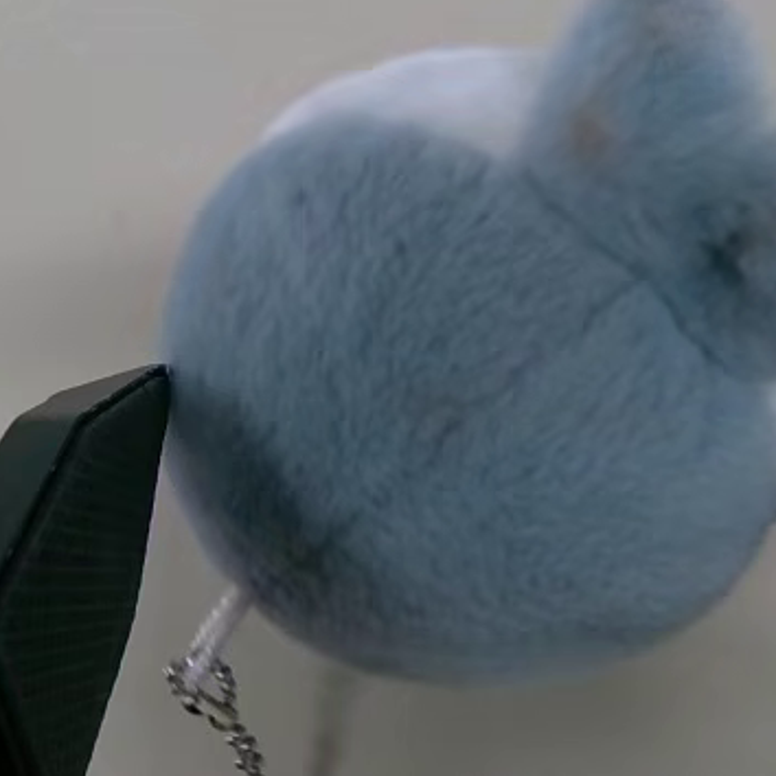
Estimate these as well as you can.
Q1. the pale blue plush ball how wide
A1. about 6.3 cm

